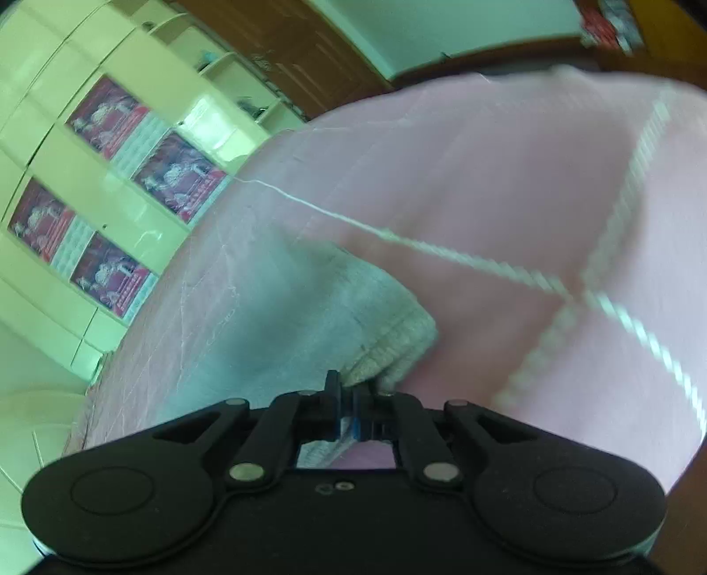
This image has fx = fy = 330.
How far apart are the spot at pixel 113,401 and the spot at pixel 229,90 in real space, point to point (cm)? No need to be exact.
213cm

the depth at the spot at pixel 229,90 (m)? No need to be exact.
1.86m

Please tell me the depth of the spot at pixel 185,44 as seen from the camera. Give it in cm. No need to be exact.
157cm

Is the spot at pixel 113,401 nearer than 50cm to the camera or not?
No

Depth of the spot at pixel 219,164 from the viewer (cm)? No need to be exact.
170cm

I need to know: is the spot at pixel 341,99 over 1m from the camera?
Yes

